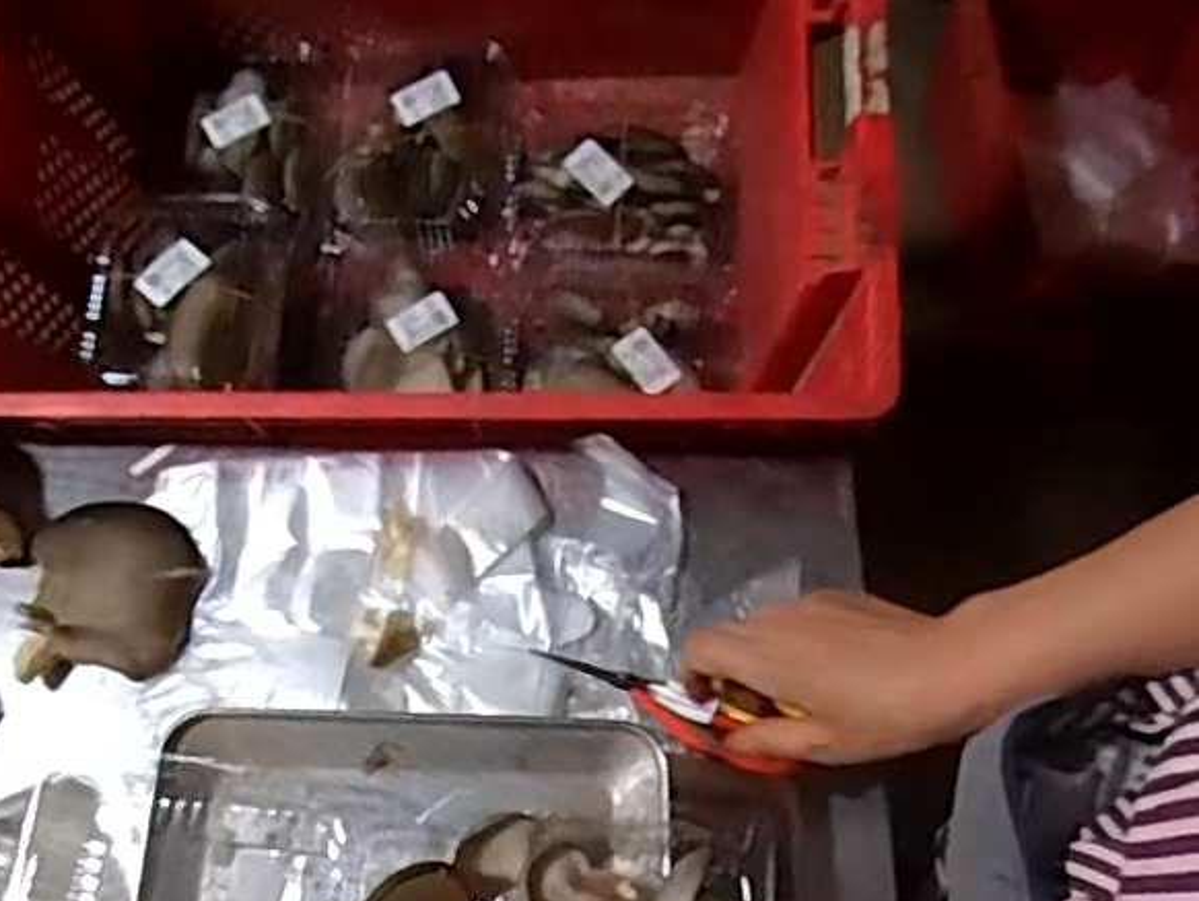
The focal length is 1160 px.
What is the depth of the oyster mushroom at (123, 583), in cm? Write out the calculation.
Edge pixels: (22, 605), (197, 605)
Actual span ≈ 10.1 cm
Apparent span = 197 − 22 = 175 px
Depth = focal length × actual span ÷ apparent span = 1160 × 10.1 ÷ 175 = 66.9 cm
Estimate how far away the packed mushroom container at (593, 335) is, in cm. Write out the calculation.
Edge pixels: (531, 331), (707, 335)
Actual span ≈ 14.1 cm
Apparent span = √((707 − 531)² + (335 − 331)²) = 176 px
Depth = focal length × actual span ÷ apparent span = 1160 × 14.1 ÷ 176 = 92.9 cm
